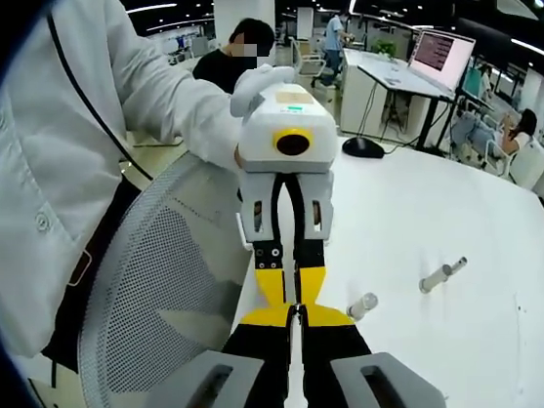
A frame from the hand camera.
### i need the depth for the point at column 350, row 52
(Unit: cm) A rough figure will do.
Roughly 225 cm.

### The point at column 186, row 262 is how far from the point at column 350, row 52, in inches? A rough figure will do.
Roughly 129 in.

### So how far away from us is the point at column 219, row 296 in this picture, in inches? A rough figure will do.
The point at column 219, row 296 sits about 12 in away.

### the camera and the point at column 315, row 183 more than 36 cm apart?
no

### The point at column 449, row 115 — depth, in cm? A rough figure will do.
Estimated at 116 cm.

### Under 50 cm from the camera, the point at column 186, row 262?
yes

